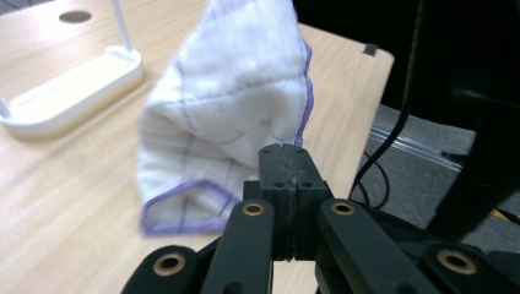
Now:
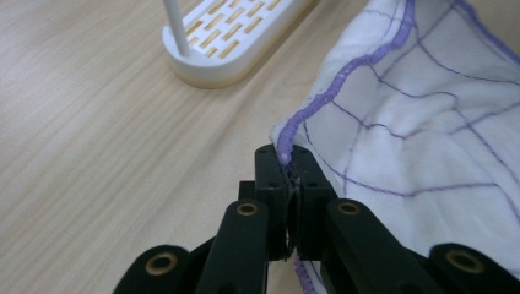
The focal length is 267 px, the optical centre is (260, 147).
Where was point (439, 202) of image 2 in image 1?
[167, 207]
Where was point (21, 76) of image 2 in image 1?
out of view
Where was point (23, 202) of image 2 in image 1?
out of view
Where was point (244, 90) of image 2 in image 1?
[61, 143]
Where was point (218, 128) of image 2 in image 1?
[28, 168]
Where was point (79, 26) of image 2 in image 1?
out of view
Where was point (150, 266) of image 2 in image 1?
on the gripper
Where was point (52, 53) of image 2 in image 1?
out of view
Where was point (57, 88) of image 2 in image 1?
out of view
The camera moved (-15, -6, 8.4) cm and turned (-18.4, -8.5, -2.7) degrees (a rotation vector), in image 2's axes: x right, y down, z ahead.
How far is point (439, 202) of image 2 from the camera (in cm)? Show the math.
Match in image 1: (167, 207)
Lens distortion: small
Without the rotation = (167, 207) rotated by (18.4, 8.5, 2.7) degrees = (210, 116)
Shift in x = 210 − 439 = -229 px
Pixels from centre = 210 − 260 = -50 px
Depth = (focal length × move right − pixels from centre × move ahead) / shift = (267 × (-15) − (-50) × 8.4) / (-229) = (-4005 − (-420)) / (-229) = -3585 / (-229) = 15.7 cm
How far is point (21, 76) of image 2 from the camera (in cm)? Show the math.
Match in image 1: out of view, so can't triangulate
Estimated depth ≈ 20.1 cm
